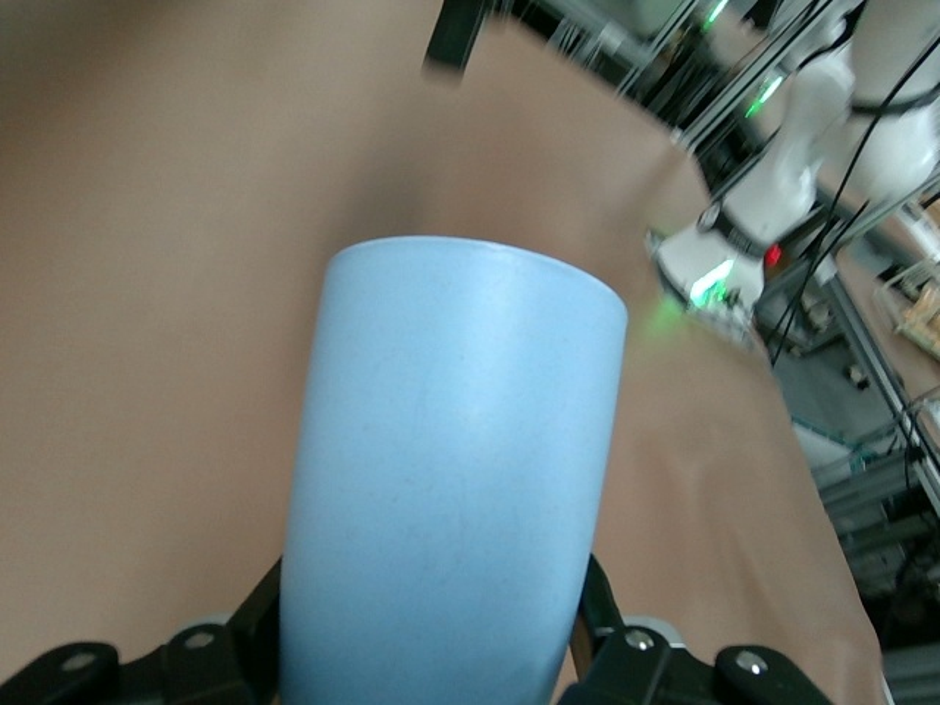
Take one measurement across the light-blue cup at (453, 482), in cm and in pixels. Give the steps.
Physical size ≈ 6.3 cm
Edges: (295, 460), (598, 503)
Apparent size = √((598 - 295)² + (503 - 460)²) = 306 px
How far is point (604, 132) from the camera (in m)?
1.272
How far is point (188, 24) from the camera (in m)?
0.702
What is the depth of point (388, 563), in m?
0.100
